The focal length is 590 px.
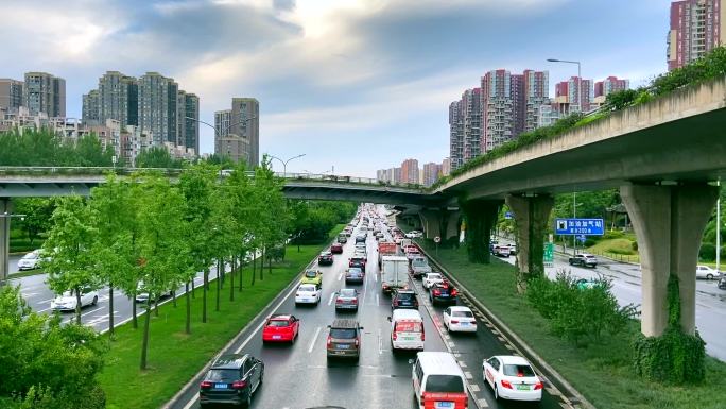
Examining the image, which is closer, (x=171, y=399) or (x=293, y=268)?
(x=171, y=399)

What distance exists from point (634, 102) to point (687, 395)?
8.90m

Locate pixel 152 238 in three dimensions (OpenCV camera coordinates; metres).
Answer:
(-7.58, 1.22, 21.41)

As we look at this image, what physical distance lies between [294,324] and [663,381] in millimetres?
14755

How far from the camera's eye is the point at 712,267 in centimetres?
6569

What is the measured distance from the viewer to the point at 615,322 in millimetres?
23016

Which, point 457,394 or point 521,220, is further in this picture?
point 521,220

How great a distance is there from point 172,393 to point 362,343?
33.1 feet

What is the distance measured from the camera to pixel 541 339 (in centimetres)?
2598

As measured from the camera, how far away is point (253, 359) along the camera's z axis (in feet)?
61.2

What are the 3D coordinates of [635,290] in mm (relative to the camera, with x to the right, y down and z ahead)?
(21847, 6899, 47719)

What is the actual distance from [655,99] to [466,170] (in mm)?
32843

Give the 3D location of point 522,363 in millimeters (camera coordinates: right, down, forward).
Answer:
(4869, 4853, 18125)

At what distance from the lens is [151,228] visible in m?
21.5

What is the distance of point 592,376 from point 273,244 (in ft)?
108

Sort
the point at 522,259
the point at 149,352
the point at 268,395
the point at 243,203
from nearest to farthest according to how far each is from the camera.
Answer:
the point at 268,395, the point at 149,352, the point at 243,203, the point at 522,259

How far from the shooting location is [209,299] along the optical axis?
37094mm

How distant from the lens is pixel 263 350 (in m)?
24.7

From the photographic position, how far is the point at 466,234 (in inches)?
2435

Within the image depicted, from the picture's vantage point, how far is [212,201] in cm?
2867

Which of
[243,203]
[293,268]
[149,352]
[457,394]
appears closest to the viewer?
[457,394]

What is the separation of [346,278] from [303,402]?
97.4ft

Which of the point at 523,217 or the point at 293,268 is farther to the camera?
the point at 293,268
